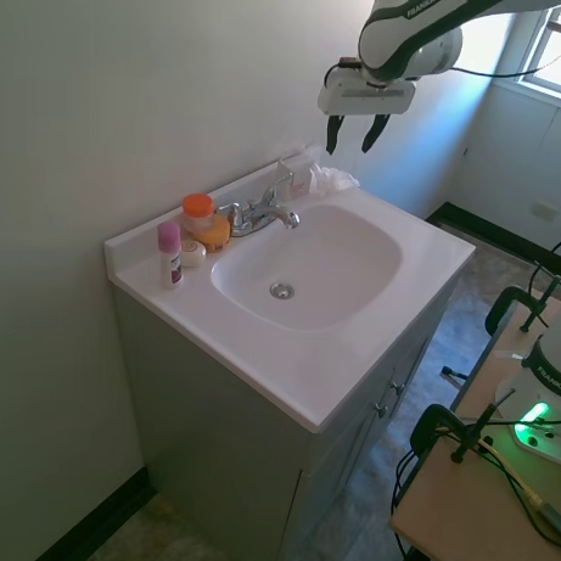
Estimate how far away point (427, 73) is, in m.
0.782
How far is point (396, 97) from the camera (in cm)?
94.4
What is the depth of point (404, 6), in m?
0.675
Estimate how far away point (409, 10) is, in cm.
66.8
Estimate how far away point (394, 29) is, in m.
0.690
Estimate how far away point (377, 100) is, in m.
0.930
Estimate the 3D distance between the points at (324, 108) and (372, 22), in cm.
20.1
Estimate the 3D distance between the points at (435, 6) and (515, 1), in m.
0.100
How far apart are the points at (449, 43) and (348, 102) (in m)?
0.213
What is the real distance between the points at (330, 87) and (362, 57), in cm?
13.3
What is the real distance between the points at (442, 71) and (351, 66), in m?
0.164
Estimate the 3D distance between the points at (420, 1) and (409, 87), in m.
0.278
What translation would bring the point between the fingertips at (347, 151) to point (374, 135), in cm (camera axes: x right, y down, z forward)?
5.5, -2.8, -1.9
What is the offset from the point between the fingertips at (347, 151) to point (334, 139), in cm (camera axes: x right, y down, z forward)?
-3.3, -0.8, -5.6
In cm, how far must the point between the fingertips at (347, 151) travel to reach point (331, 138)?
6.8
